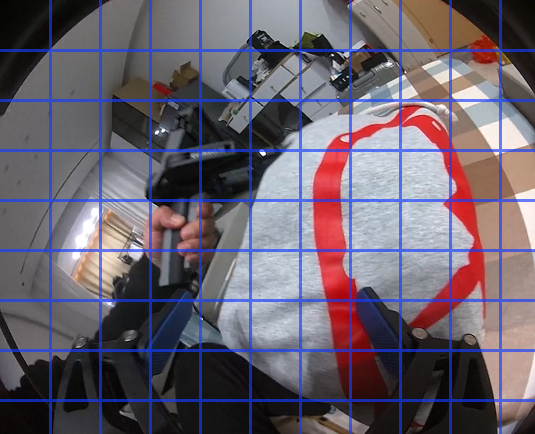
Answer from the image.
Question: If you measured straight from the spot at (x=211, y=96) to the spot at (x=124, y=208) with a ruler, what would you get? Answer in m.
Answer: 2.33 m.

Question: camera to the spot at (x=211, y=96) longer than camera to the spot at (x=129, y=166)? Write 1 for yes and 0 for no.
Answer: 0

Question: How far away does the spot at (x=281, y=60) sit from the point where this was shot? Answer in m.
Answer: 1.10 m.

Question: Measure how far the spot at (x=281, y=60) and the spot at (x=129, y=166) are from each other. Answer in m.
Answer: 3.10 m.

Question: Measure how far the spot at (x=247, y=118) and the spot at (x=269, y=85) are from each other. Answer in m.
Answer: 0.38 m.

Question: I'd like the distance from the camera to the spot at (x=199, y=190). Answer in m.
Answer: 0.22 m.

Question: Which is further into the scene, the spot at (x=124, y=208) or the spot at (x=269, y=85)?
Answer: The spot at (x=124, y=208).

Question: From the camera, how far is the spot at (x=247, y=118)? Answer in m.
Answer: 1.55 m.

